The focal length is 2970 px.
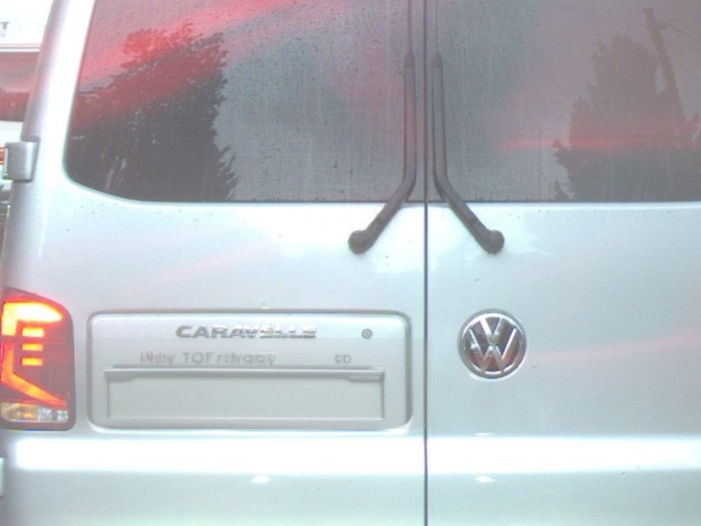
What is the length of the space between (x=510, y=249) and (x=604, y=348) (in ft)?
0.90

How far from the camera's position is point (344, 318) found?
601 centimetres

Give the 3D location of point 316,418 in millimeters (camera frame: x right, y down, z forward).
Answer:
(-68, 309, 5979)

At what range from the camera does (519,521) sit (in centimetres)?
595

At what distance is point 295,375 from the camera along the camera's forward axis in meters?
5.98

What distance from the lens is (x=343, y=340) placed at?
6.02 m

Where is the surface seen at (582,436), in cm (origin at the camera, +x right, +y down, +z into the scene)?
(47, 35, 598)

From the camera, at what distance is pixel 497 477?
5.96m

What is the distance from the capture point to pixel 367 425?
19.6 ft

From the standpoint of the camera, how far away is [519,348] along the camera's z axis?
594 centimetres

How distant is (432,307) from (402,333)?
81 mm

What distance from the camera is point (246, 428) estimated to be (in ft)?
19.6

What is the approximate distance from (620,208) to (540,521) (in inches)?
25.3

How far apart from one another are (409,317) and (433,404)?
18 cm

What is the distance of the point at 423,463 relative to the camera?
234 inches

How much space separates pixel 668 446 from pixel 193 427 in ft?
3.13

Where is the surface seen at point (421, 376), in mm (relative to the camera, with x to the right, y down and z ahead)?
(140, 222, 5885)
